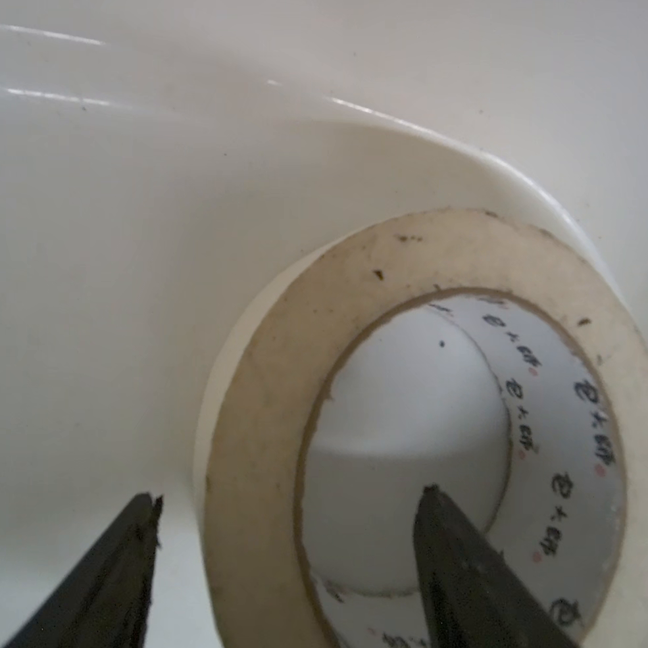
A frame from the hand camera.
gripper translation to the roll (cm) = 6.9 right, 1.1 down, 0.6 forward
